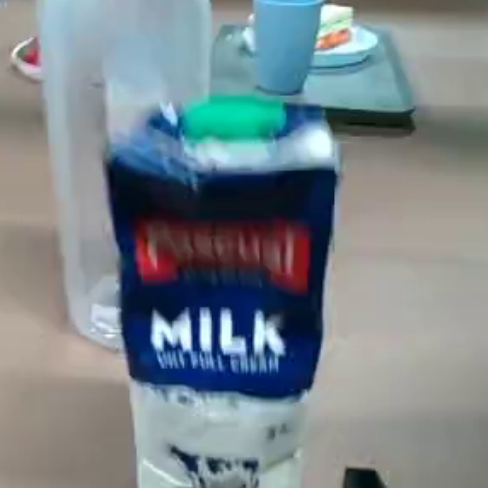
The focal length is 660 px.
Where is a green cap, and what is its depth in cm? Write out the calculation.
Position in the image: (224, 116)
Opposite edges: (183, 118), (285, 118)
Size in the image = 285 - 183 = 102 px
True size ≈ 3.5 cm
Distance from the camera = focal length · true size / size in the image = 660 · 3.5 / 102 = 22.6 cm
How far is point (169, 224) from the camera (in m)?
0.203
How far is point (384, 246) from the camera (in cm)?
52.0
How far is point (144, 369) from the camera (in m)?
0.234
